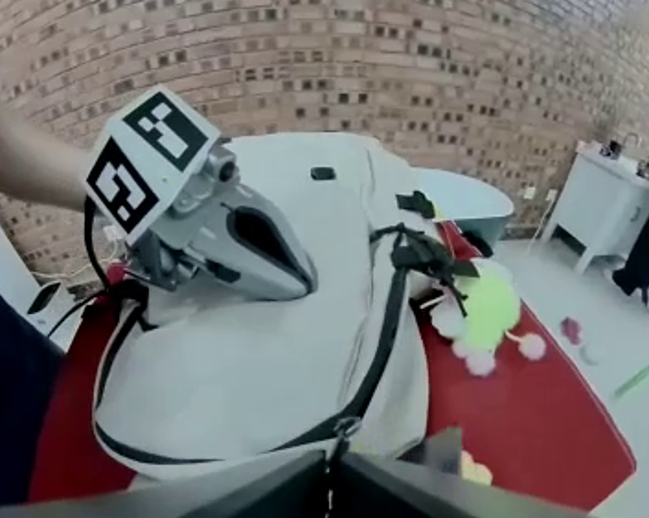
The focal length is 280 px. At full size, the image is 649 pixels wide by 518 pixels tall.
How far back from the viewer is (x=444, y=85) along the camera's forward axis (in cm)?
121.8

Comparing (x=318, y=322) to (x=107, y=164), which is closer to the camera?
(x=107, y=164)

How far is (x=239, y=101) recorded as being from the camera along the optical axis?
44.93 inches

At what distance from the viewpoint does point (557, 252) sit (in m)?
1.75

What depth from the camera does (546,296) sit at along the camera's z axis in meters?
1.38

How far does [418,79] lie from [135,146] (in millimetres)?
1407

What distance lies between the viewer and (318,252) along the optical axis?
0.904 ft

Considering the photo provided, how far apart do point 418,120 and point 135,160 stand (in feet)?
4.72

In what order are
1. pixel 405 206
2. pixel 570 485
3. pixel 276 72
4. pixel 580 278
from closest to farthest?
pixel 570 485 < pixel 405 206 < pixel 276 72 < pixel 580 278

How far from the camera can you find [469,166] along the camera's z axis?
1493 millimetres

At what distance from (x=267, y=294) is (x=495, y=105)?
166.7cm

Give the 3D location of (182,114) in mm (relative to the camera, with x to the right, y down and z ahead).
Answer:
(-99, -106, 183)

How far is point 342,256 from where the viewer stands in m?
0.27

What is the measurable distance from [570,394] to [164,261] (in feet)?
1.39

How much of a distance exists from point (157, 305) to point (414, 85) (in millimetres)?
1409

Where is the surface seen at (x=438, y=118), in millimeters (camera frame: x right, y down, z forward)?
(558, -729, 1314)

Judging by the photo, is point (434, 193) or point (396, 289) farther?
point (434, 193)

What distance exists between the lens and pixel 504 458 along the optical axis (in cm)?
17.7

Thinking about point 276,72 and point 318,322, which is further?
point 276,72

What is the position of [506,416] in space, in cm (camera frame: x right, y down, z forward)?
(17.8, 14.5, 20.7)

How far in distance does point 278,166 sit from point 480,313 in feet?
0.98

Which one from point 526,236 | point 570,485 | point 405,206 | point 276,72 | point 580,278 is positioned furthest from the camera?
point 526,236

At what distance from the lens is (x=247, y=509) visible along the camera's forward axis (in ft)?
0.17
